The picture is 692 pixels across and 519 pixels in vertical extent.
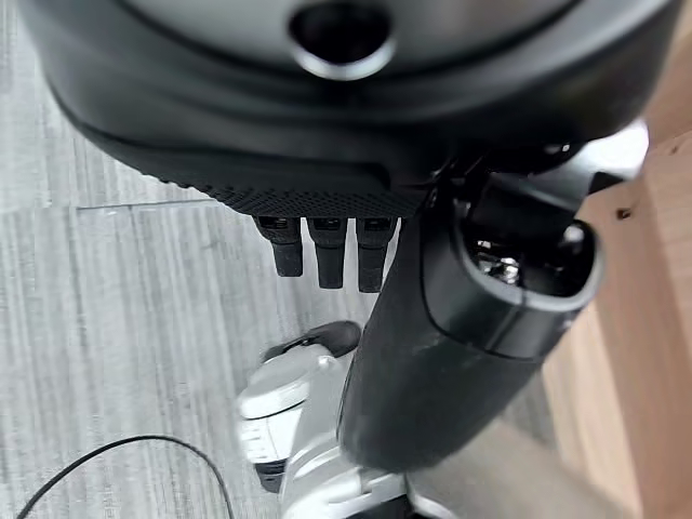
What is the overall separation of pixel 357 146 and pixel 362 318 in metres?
0.63

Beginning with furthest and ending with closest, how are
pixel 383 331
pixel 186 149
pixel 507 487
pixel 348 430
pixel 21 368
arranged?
pixel 21 368
pixel 507 487
pixel 348 430
pixel 383 331
pixel 186 149

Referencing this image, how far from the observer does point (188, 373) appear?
573 millimetres

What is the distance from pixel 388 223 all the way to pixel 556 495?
15.1 centimetres

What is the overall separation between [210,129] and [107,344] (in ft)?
2.13

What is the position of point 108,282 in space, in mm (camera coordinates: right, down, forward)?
(-431, 16, 559)

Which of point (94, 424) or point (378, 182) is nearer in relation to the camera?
point (378, 182)

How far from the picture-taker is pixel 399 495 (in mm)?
171

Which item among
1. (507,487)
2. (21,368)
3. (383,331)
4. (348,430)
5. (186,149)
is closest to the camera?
(186,149)

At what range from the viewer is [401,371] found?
8.1cm

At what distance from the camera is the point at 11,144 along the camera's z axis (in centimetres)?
55.2

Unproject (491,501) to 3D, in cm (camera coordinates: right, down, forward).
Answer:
(5.7, 10.0, 14.4)

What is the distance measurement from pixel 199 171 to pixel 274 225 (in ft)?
0.17

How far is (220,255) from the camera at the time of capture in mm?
613

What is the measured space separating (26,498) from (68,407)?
5.85 inches

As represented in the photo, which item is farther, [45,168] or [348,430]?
[45,168]

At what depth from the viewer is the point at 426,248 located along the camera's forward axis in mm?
66

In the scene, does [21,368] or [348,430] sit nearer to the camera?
[348,430]

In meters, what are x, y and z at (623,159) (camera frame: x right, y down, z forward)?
(0.046, -0.020, 0.058)

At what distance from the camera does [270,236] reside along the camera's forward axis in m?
0.13

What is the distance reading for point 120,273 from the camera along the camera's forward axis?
565 millimetres

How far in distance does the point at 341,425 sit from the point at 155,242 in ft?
1.96

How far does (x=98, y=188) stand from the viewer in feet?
1.88
